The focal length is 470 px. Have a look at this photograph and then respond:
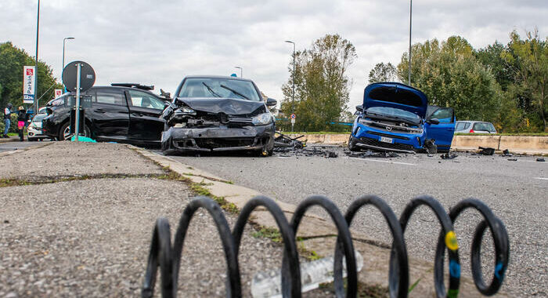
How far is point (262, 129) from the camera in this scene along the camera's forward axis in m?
9.25

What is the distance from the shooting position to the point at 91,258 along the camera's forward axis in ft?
6.64

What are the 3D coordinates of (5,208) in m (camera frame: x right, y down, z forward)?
(-1.78, 0.40, 3.12)

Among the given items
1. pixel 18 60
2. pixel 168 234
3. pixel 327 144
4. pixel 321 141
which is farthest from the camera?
pixel 18 60

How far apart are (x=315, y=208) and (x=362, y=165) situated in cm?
503

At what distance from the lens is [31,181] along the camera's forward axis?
4520 millimetres

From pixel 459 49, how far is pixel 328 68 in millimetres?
17962

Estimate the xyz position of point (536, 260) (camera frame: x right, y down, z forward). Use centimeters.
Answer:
(163, 69, 292)

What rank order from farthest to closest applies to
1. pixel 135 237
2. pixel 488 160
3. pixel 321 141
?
1. pixel 321 141
2. pixel 488 160
3. pixel 135 237

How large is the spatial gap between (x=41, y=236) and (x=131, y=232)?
434mm

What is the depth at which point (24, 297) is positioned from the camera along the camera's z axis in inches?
62.2

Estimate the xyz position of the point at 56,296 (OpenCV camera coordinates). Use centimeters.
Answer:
(-74, 50, 161)

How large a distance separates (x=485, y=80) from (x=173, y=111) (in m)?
36.6

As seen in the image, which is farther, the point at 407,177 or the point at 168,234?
the point at 407,177

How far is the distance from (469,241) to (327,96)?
5024 centimetres

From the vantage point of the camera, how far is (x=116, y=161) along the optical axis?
6500 mm

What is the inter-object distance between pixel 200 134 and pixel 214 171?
7.70 ft

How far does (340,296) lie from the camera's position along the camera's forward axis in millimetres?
1566

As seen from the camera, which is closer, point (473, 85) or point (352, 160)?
point (352, 160)

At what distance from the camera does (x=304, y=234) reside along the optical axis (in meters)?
2.32

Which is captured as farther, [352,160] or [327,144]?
[327,144]

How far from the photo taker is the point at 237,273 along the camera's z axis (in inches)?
53.1

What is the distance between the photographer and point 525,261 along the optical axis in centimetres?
290
